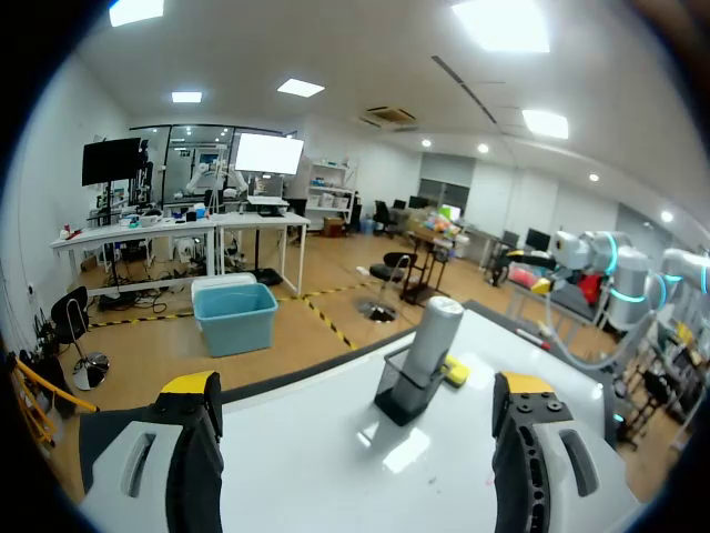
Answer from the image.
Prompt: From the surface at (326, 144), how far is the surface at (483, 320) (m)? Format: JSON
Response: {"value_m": 4.866}

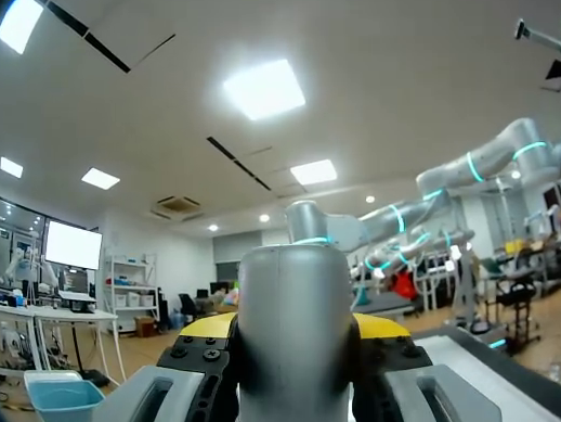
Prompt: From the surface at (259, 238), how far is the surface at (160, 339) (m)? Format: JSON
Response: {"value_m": 3.285}

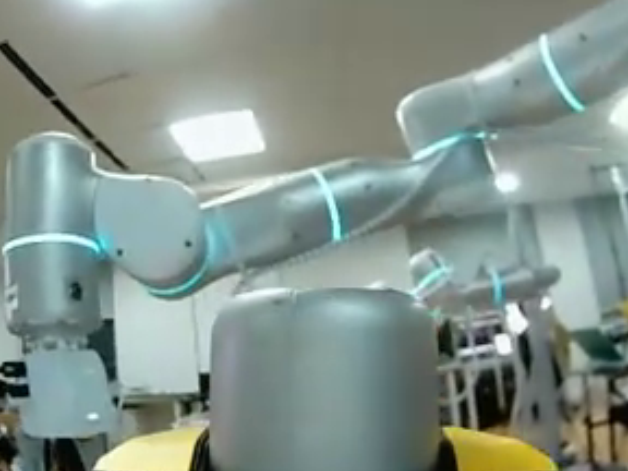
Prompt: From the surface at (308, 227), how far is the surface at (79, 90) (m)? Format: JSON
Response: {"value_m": 2.565}

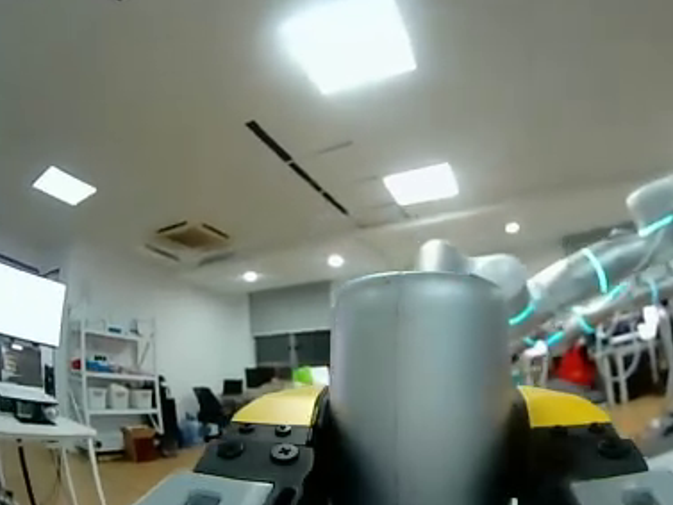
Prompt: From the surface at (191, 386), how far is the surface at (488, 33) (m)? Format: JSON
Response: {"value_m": 5.362}

